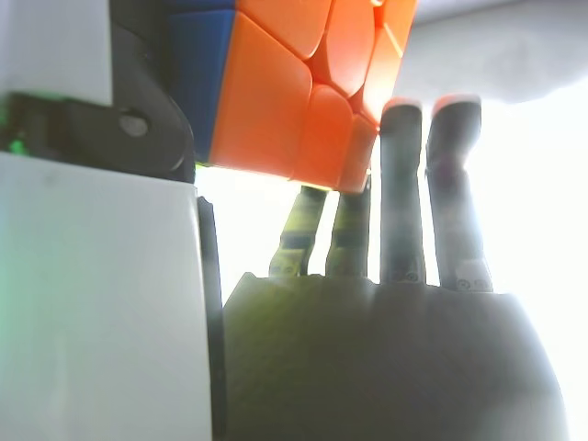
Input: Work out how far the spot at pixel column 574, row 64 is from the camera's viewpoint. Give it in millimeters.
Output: ~299 millimeters
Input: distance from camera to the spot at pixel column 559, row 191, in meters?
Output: ~0.330 meters
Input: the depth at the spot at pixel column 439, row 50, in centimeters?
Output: ~36.5 centimeters
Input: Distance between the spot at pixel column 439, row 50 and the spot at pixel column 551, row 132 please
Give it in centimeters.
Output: ~16.9 centimeters
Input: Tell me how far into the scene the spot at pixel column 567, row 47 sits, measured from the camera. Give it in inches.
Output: ~11.8 inches
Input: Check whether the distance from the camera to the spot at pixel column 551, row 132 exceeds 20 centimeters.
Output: yes
